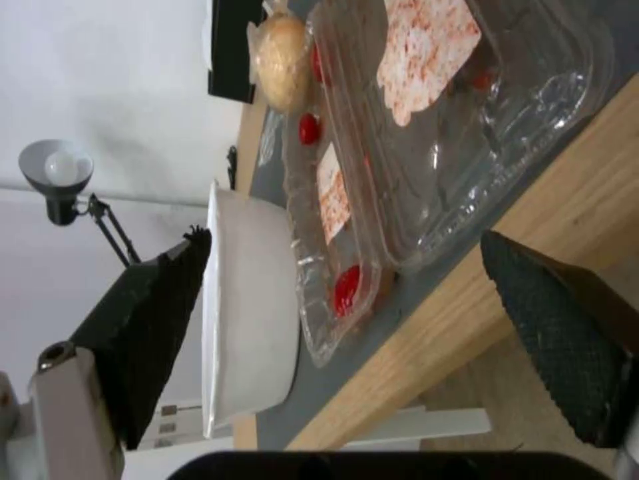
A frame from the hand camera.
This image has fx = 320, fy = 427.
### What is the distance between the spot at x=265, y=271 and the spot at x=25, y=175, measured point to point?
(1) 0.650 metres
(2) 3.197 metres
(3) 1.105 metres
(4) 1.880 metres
1

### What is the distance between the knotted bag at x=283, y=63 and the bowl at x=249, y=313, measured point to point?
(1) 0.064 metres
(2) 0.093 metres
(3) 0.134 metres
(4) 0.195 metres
4

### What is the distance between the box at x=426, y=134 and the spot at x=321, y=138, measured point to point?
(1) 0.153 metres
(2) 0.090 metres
1

